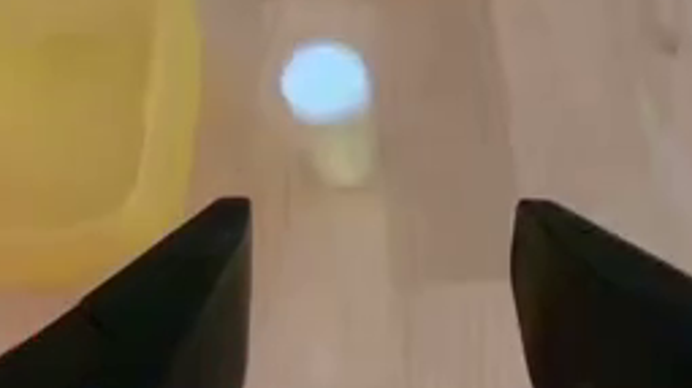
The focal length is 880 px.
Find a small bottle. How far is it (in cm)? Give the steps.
Pixel: (327, 80)
Endpoints: (295, 116), (368, 112)
Size in pixels = sqrt((368 - 295)^2 + (116 - 112)^2) = 73 px
Physical size: about 2.3 cm
Distance from the camera = focal length * physical size / size in pixels = 880 * 2.3 / 73 = 27.7 cm
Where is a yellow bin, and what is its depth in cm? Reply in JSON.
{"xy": [12, 23], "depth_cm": 36.8}
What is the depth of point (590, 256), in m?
0.09
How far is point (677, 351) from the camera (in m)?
0.07
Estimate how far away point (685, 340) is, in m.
0.07
